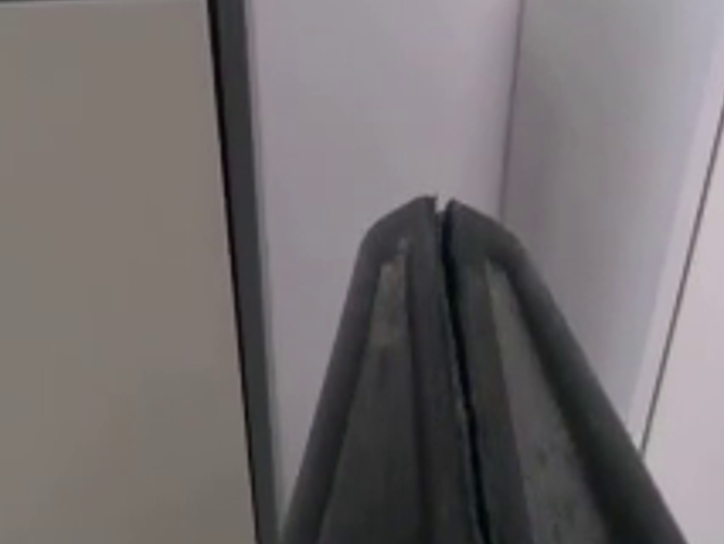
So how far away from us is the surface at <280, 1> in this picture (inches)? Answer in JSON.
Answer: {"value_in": 25.4}
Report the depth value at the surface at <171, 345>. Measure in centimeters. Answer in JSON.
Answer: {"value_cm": 46.4}
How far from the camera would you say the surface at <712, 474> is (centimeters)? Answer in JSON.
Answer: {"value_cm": 55.9}
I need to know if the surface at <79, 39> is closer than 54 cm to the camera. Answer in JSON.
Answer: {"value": true}
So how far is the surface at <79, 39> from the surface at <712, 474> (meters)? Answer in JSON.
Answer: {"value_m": 0.375}
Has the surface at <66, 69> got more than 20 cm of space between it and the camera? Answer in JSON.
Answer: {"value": true}
